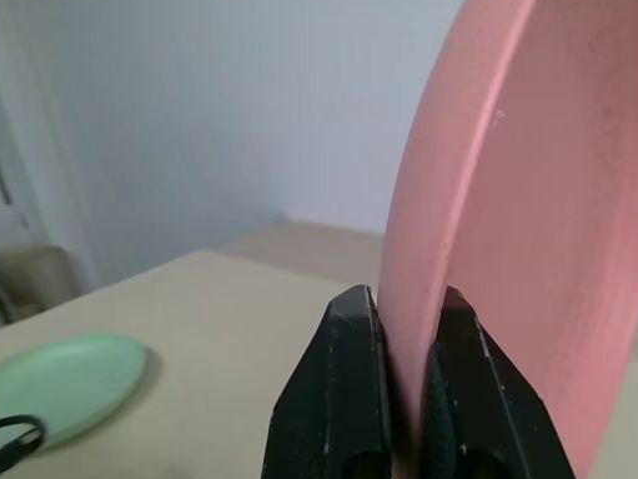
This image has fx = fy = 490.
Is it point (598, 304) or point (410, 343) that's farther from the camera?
Of point (598, 304) and point (410, 343), the one with the larger depth is point (598, 304).
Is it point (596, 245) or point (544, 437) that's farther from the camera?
Of point (596, 245) and point (544, 437), the one with the larger depth is point (596, 245).
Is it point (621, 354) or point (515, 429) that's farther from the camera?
Of point (621, 354) and point (515, 429), the one with the larger depth is point (621, 354).
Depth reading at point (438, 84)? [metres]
Point (438, 84) lies at roughly 0.07 m from the camera.
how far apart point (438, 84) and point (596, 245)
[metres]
The vector from point (438, 84) to point (596, 245) has a length of 0.14 m.
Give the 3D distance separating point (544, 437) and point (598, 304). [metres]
A straight line from point (544, 437) to point (598, 304) would be 0.16 m long.
